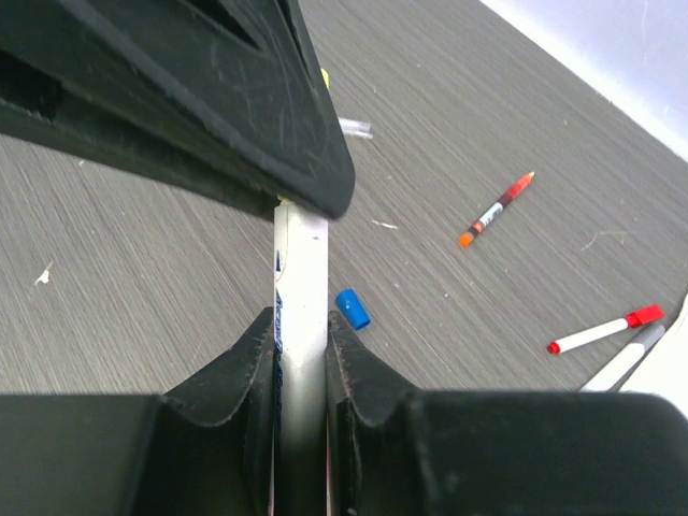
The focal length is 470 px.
If I drew a straight line from the spot at pixel (283, 69) to the spot at pixel (309, 51), how long would it be? In mm, please.
9 millimeters
How far from the camera would you say the spot at pixel (367, 470) is? In mm, please.
52 millimeters
Looking at this photo, what's the depth of the spot at pixel (306, 332)? In mm, please.
104 millimeters
